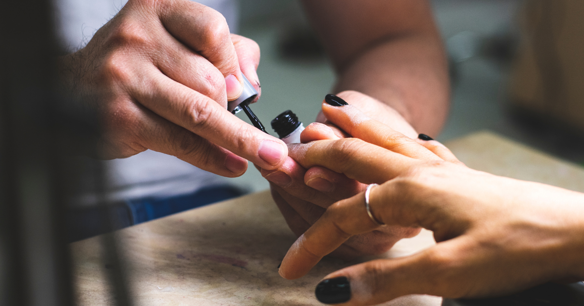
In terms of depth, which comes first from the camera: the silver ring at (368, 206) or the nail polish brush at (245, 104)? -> The silver ring.
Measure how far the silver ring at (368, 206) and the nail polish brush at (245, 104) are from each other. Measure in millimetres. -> Roughly 96 mm.
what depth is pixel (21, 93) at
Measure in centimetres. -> Roughly 11.9 cm.
